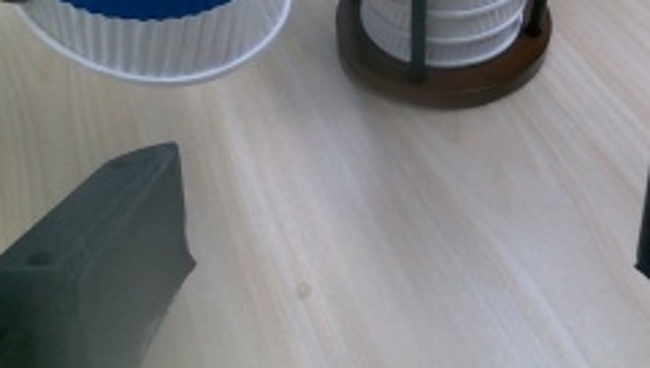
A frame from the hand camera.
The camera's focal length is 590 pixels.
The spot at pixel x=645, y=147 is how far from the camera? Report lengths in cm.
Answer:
It's about 24.7 centimetres away.
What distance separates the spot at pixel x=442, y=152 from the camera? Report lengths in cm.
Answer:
About 25.8 centimetres.
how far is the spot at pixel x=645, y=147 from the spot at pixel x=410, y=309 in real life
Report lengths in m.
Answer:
I get 0.127 metres.
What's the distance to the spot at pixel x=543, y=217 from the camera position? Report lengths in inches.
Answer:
9.3 inches.
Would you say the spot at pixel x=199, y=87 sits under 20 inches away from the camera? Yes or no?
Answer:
Yes.
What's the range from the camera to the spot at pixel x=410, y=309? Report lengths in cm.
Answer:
About 22.2 centimetres from the camera.
